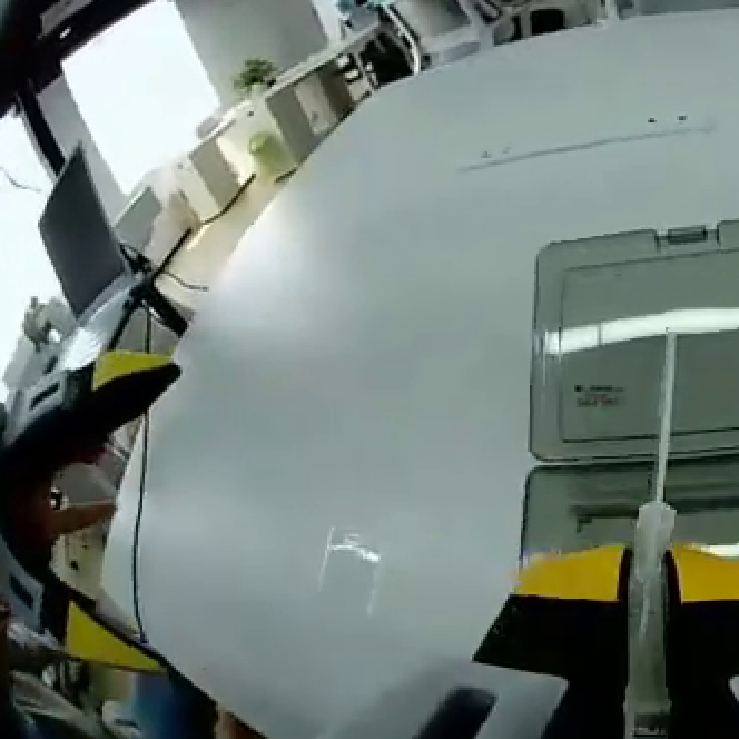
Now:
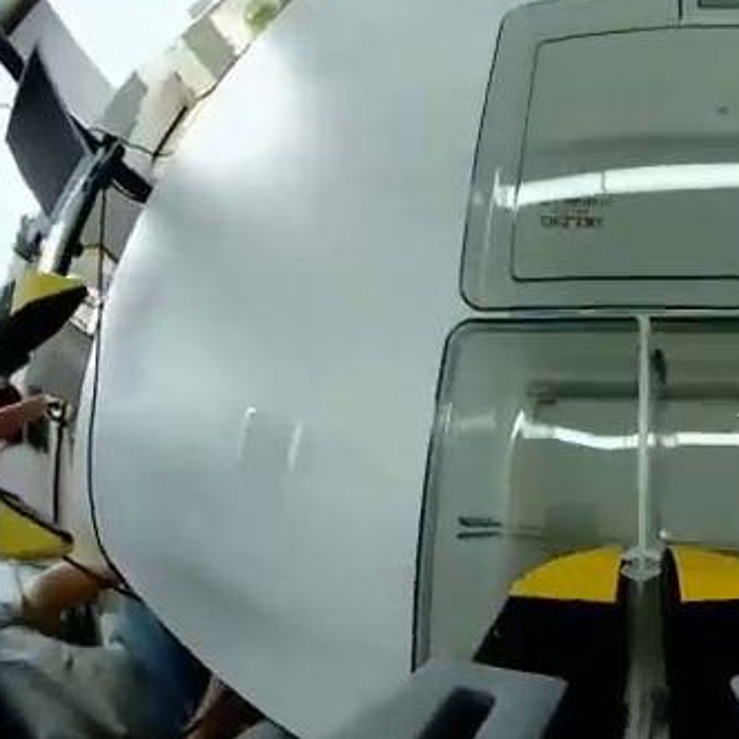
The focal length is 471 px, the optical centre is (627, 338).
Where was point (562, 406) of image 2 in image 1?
[594, 523]
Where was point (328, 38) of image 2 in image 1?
[356, 209]
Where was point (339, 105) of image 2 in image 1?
[381, 282]
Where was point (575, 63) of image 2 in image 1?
[591, 289]
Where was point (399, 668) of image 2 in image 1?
hidden
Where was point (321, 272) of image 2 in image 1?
[389, 426]
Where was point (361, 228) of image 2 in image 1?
[422, 394]
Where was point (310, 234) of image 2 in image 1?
[374, 394]
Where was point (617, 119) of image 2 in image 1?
[622, 330]
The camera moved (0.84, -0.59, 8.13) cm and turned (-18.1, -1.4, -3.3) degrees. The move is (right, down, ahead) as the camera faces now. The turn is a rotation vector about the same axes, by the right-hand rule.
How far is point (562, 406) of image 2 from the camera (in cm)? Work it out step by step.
Match in image 1: (594, 523)
Lens distortion: too large to triangulate
Estimated depth ≈ 15.6 cm
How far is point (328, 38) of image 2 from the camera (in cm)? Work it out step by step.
Match in image 1: (356, 209)
Lens distortion: too large to triangulate
Estimated depth ≈ 35.3 cm
